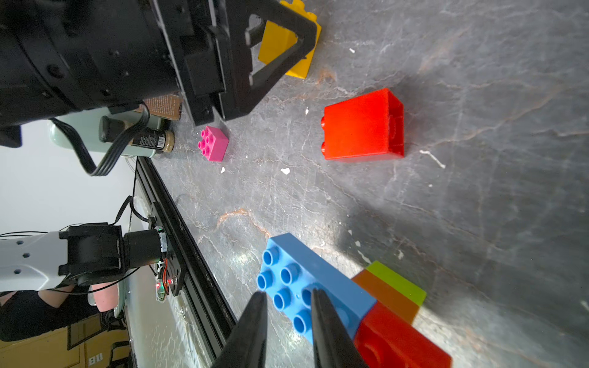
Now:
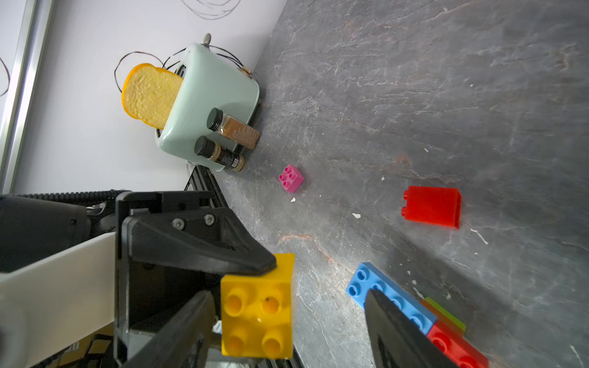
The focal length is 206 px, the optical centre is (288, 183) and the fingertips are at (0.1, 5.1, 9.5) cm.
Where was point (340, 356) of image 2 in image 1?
[292, 347]
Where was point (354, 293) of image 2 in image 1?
[263, 284]
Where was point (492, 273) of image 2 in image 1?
[454, 210]
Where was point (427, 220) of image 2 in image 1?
[353, 152]
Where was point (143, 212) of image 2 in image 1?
out of view
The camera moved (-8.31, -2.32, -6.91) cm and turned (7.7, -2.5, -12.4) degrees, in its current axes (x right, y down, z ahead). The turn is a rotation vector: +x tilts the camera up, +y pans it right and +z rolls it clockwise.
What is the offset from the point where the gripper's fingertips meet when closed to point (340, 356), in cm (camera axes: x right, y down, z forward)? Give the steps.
Same point in image 1: (292, 347)
Lens distortion: small
With the camera's turn undone = (292, 347) rotated by (-7.7, 2.5, 12.4) degrees = (259, 395)
Shift in x = 259 − 340 = -81 px
Pixels from centre = 259 − 288 = -29 px
Depth = (focal length × move right − pixels from centre × move ahead) / shift = (206 × (-8.31) − (-29) × (-6.91)) / (-81) = (-1711.86 − 200.39) / (-81) = -1912.25 / (-81) = 23.6 cm
Right of the camera ≈ 6.0 cm
Down from the camera ≈ 18.6 cm
Offset = (right, down, depth) − fingertips = (6.0, 18.6, 23.6) − (0.1, 5.1, 9.5) = (5.9, 13.5, 14.1) cm
Would the fingertips close on that exact spot? no
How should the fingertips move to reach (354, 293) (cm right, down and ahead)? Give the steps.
Same point in image 1: (263, 284)
Lens distortion: small
With the camera's turn undone = (263, 284) rotated by (-7.7, 2.5, 12.4) degrees = (245, 312)
Shift in x = 245 − 354 = -109 px
Pixels from centre = 245 − 288 = -43 px
Depth = (focal length × move right − pixels from centre × move ahead) / shift = (206 × (-8.31) − (-43) × (-6.91)) / (-109) = (-1711.86 − 297.13) / (-109) = -2008.99 / (-109) = 18.4 cm
Right of the camera ≈ 5.9 cm
Down from the camera ≈ 9.2 cm
Offset = (right, down, depth) − fingertips = (5.9, 9.2, 18.4) − (0.1, 5.1, 9.5) = (5.8, 4.1, 8.9) cm
Would the fingertips close on that exact spot? no
